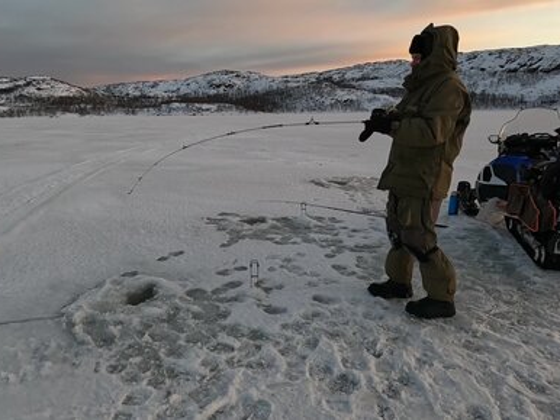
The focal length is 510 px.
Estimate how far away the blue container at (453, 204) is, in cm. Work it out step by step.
Edges: (454, 191), (453, 215)
Real size ≈ 32.6 cm
Size in pixels = √((454 - 453)² + (215 - 191)²) = 24 px
Distance from the camera = focal length · real size / size in pixels = 510 · 32.6 / 24 = 692.8 cm
